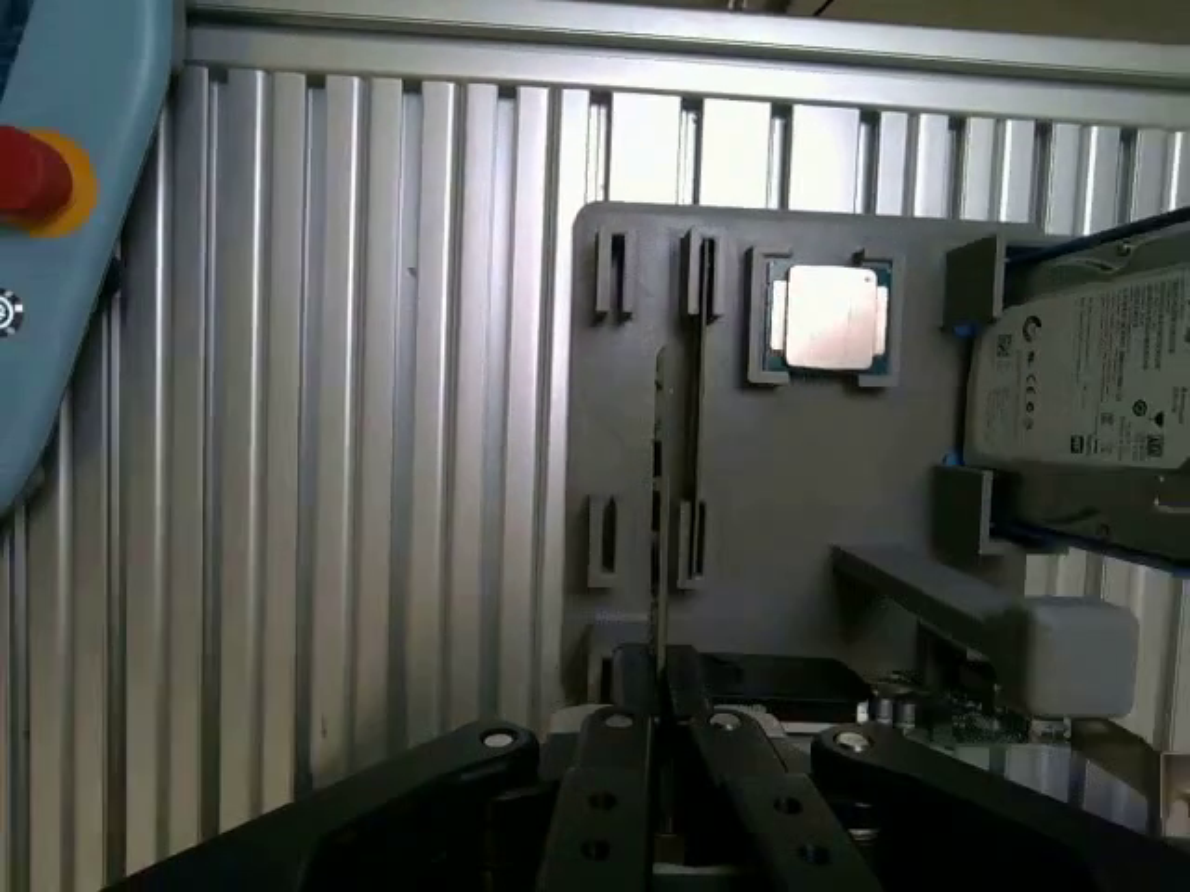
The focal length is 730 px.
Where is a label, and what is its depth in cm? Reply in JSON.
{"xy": [1081, 381], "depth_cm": 24.9}
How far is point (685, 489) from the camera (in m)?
0.314
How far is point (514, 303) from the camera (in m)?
0.315
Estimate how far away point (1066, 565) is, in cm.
33.7
